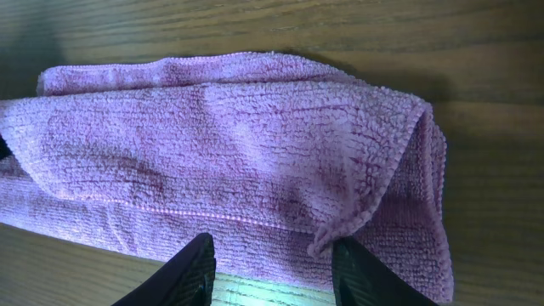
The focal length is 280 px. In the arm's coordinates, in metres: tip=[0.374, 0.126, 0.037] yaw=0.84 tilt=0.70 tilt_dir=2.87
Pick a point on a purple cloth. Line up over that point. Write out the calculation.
Purple cloth: at (246, 147)
Where the gripper would land: (293, 241)
Offset right in the picture ≈ -0.021 m
Offset up in the picture ≈ 0.043 m
Picture right, in the arm's axes = (cos(yaw), sin(yaw)) = (cos(0.84), sin(0.84)) = (0.667, 0.745)
Picture up, in the arm's axes = (-sin(yaw), cos(yaw)) = (-0.745, 0.667)
Move = offset right × picture right + offset up × picture up = -0.021 × (0.667, 0.745) + 0.043 × (-0.745, 0.667) = (-0.046, 0.013) m
New position = tip + move = (0.374, 0.126) + (-0.046, 0.013) = (0.328, 0.139) m
Length of the move = √((-0.046)² + 0.013²) = 0.048 m
Lined up before moving (within 0.02 m)? 0.048 ≥ 0.02, so no
